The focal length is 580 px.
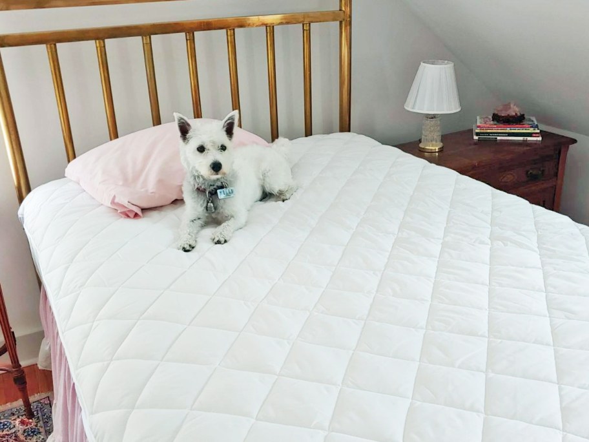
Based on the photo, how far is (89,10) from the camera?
82.6 inches

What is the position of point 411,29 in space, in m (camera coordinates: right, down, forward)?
(0.56, -0.93, 2.81)

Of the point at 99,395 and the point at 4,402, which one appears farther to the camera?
the point at 4,402

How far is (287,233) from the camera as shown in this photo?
1.65 meters

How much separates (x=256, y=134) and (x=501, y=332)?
5.57 feet

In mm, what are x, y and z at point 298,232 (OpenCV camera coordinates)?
(12, 34, 1656)

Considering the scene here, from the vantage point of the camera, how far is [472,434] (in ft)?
2.99

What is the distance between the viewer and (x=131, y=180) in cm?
187

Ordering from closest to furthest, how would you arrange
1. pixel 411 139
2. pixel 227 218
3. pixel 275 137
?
pixel 227 218
pixel 275 137
pixel 411 139

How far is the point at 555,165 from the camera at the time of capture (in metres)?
2.77

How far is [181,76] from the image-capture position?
7.72 ft

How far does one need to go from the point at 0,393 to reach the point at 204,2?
167 cm

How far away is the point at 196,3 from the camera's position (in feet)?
7.47

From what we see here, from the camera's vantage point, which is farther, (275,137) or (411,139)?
(411,139)

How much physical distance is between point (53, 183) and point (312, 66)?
4.15 ft

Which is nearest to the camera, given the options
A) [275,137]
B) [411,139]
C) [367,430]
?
[367,430]

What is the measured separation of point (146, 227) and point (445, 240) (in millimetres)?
853

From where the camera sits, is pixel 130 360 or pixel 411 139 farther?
pixel 411 139

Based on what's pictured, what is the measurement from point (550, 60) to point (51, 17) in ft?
6.37

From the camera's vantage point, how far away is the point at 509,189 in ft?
8.75

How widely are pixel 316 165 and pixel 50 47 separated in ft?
3.29

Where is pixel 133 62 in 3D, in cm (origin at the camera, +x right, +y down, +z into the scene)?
(-62, -61, 223)

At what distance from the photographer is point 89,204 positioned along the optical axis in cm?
184
